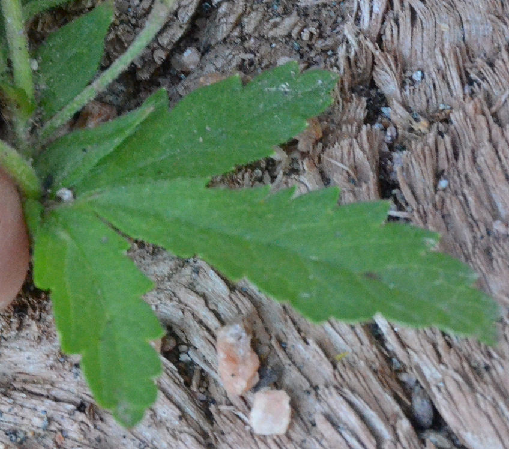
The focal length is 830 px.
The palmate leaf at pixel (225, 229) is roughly 0.03 m across.
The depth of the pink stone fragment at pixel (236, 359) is 0.09 m.
